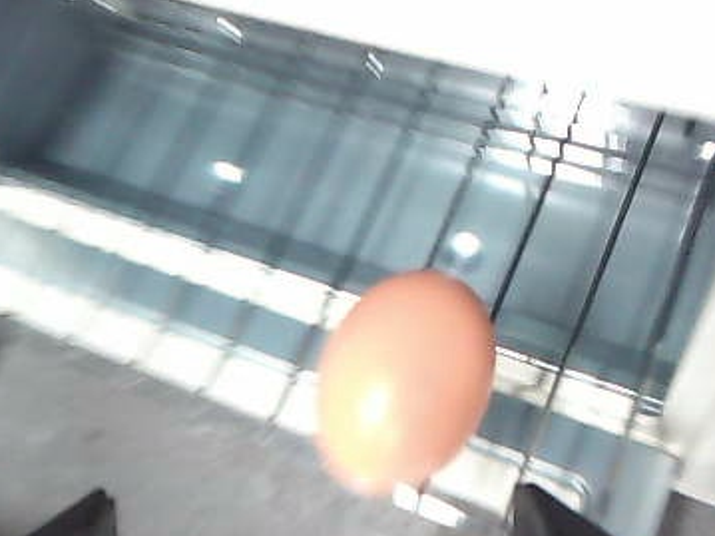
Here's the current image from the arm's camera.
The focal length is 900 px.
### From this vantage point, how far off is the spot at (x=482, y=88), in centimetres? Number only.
35.8

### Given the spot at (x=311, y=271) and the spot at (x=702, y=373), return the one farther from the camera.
spot at (x=311, y=271)

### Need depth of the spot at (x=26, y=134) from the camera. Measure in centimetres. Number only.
37.2

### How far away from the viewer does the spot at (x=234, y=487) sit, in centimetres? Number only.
32.8

